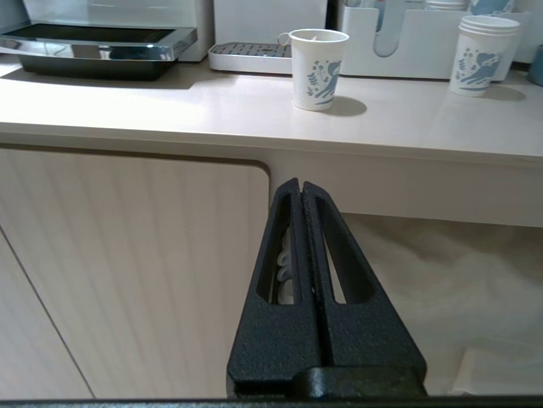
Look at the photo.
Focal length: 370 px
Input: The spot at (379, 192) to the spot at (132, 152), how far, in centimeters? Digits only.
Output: 31.1
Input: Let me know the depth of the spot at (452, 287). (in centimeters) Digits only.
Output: 69.0
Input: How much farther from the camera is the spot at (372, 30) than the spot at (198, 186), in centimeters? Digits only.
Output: 10.1
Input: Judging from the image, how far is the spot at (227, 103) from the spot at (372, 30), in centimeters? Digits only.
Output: 25.7
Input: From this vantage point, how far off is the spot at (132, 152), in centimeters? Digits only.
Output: 45.1
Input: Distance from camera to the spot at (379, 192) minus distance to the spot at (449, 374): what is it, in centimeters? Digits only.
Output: -24.6
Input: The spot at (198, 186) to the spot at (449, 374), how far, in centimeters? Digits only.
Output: 61.3
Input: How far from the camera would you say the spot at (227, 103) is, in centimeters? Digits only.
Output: 50.4
